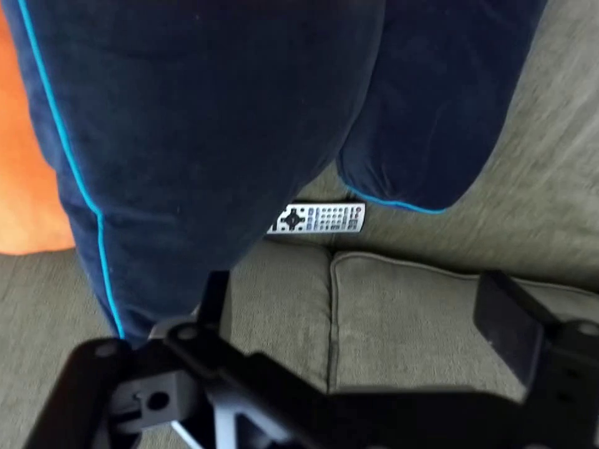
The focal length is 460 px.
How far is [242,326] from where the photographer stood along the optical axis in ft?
2.167

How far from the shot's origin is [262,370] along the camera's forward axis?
0.306 feet

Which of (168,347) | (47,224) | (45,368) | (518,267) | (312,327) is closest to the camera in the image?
(168,347)

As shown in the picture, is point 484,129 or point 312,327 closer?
point 484,129

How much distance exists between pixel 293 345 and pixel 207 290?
0.557 m

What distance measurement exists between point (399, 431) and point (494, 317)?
7.9cm

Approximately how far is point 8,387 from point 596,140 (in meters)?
0.870

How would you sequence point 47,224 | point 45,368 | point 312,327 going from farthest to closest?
point 312,327, point 45,368, point 47,224

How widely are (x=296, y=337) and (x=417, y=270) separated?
10.49 inches

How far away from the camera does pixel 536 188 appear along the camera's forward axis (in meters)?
0.773

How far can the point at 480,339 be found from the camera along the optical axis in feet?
2.437

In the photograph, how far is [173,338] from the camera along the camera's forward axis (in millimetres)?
112

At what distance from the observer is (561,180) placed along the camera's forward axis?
76.3 centimetres

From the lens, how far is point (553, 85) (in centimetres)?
65.9

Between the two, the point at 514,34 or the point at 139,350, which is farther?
the point at 514,34

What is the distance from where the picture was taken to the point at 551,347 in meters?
0.106

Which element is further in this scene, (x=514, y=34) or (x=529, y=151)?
(x=529, y=151)

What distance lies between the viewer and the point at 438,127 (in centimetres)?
52.3

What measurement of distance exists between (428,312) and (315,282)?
188 millimetres

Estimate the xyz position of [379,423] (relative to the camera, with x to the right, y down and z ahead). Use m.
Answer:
(0.015, 0.037, 0.086)

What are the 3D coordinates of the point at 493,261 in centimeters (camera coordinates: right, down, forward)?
(35.8, 6.9, 87.6)

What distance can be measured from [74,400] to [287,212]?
27.04 inches

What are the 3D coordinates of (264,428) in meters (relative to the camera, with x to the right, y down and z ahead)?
(-0.006, 0.036, 0.081)
